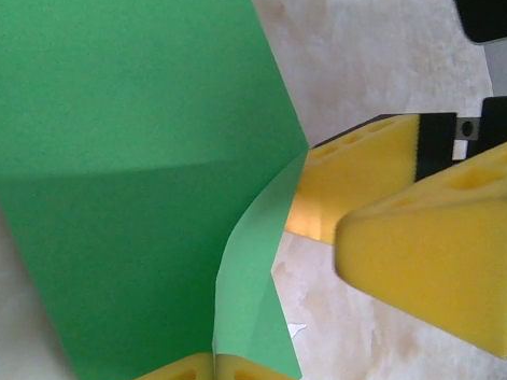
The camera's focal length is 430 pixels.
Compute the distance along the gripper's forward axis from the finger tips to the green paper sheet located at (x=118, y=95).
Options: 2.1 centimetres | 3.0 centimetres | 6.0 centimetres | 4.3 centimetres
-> 6.0 centimetres
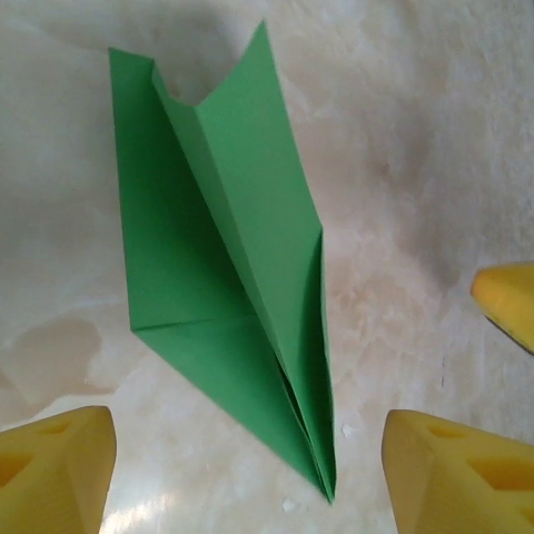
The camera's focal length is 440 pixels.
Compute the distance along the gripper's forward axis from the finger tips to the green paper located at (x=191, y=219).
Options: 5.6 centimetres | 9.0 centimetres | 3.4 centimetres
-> 9.0 centimetres
